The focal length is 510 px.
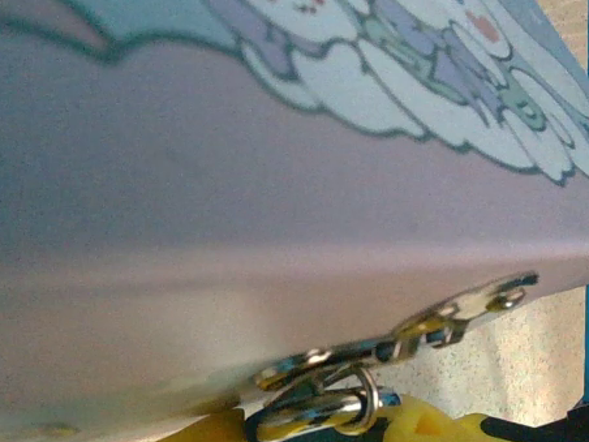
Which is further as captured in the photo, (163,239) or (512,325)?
(512,325)

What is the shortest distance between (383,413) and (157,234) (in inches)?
2.48

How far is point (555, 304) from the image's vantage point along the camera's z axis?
1.541 ft

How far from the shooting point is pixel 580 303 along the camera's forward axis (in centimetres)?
52.5

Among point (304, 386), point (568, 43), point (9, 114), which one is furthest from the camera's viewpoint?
point (568, 43)

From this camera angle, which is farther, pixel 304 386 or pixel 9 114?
pixel 304 386

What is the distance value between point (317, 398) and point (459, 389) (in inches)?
11.55

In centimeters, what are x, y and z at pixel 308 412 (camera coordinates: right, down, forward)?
(0.2, 2.7, 6.9)

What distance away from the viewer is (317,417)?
6.9cm

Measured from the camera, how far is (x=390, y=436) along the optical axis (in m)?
0.076

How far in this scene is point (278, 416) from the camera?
0.070m

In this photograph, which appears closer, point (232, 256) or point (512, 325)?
point (232, 256)

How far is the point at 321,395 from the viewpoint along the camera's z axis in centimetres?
7.2

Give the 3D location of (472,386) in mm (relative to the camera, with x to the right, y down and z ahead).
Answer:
(124, 116, 345)

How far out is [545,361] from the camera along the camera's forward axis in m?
0.452

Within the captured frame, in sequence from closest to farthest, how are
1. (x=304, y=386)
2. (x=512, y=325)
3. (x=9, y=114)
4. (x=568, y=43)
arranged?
(x=9, y=114) < (x=304, y=386) < (x=512, y=325) < (x=568, y=43)

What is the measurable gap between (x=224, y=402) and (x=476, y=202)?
49 mm

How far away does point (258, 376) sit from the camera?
0.226 ft

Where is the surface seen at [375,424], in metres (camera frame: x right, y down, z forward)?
(0.013, 0.034, 0.082)

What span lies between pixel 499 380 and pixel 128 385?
0.384m

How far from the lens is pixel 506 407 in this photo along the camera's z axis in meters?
0.387
